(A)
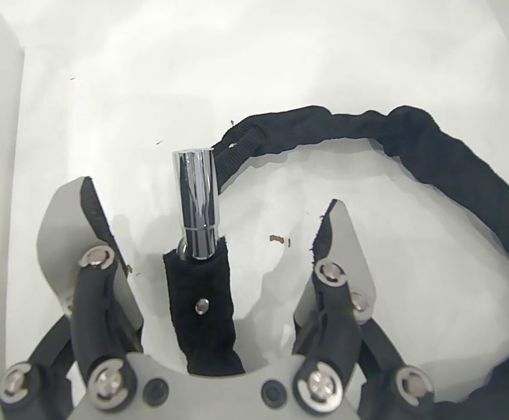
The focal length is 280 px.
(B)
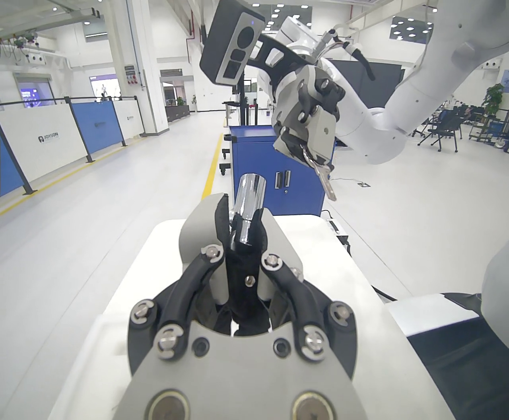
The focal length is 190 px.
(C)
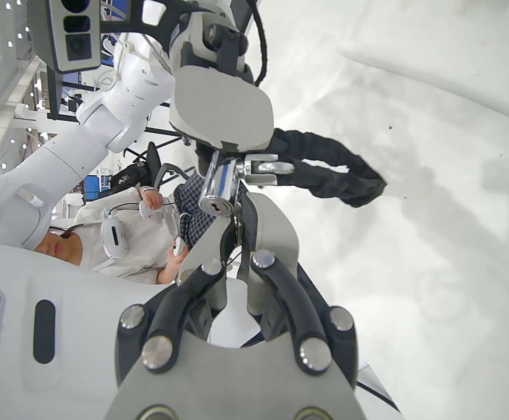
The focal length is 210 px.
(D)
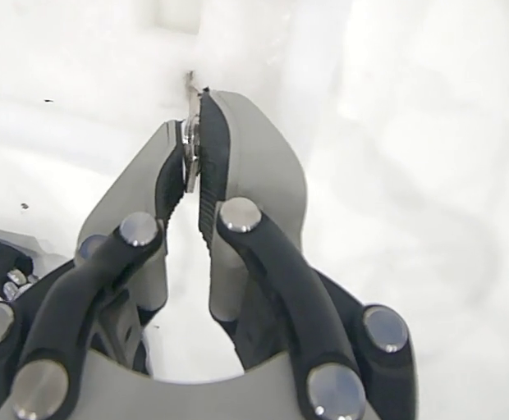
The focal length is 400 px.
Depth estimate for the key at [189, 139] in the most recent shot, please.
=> The camera is 0.113m from the key at [189, 139] in the most recent shot.
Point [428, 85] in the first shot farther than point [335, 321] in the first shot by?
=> Looks like 0.121m.
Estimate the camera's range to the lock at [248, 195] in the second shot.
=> Somewhere near 0.125m.
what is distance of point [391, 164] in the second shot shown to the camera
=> The camera is 3.153m from point [391, 164] in the second shot shown.
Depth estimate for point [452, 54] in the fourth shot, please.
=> I'd estimate 0.150m.
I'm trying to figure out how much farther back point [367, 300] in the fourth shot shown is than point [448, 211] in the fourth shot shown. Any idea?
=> 0.032m.
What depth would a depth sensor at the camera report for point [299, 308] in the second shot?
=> I'd estimate 0.069m.
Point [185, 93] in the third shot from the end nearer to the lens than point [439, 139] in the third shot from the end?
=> nope
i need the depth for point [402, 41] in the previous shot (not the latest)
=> The camera is 0.265m from point [402, 41] in the previous shot (not the latest).
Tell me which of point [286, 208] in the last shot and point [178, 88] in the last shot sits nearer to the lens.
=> Point [286, 208] in the last shot sits closer.
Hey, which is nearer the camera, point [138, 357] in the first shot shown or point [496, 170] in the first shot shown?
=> Point [138, 357] in the first shot shown.
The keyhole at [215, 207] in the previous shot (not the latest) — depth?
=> Maybe 0.113m.
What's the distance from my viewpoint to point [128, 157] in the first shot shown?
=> I'd say 0.154m.
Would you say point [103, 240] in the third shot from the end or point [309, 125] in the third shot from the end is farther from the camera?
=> The farther one is point [103, 240] in the third shot from the end.
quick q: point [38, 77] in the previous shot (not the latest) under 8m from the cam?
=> yep
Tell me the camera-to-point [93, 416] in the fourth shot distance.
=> It's 0.062m away.
